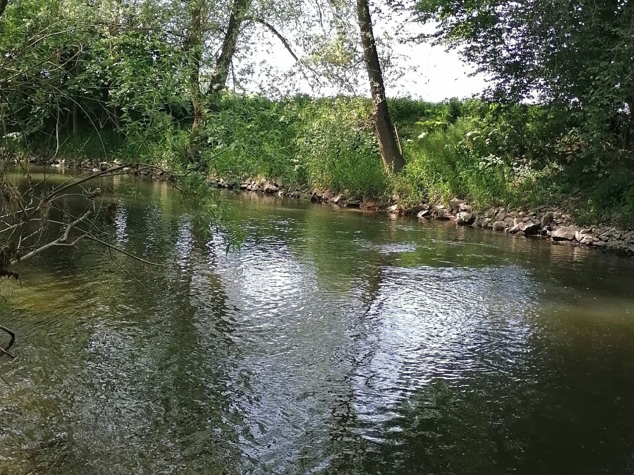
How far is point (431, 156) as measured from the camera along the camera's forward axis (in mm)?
17280

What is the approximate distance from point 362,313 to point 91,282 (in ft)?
10.1

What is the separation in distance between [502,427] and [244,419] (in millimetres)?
1706

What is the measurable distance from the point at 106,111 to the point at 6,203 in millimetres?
981

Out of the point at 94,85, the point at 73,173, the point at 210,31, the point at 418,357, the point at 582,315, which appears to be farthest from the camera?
the point at 73,173

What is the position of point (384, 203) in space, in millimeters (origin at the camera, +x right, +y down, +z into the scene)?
(1772, -909, 17012)

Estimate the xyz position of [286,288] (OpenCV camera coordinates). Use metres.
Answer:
(-0.37, 0.60, 7.64)

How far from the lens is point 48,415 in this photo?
401cm

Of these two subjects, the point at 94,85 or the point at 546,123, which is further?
the point at 546,123

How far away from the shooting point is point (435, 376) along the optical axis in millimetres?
5269

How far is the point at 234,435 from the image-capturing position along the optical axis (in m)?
3.99

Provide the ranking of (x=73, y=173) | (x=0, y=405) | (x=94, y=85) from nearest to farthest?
(x=0, y=405) < (x=94, y=85) < (x=73, y=173)

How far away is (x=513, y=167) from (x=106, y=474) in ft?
44.2

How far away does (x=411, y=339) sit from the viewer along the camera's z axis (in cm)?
616

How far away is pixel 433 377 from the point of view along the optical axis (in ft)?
17.2

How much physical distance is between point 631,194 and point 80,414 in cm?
1149

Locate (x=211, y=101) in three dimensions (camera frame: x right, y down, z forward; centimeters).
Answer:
(-94, -121, 562)

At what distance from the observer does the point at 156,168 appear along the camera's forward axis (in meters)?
4.90

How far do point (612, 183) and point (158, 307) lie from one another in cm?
1000

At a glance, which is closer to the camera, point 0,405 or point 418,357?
point 0,405

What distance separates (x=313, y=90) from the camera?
18542 mm

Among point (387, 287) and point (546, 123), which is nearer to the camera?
point (387, 287)

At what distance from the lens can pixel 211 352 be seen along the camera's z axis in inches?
212
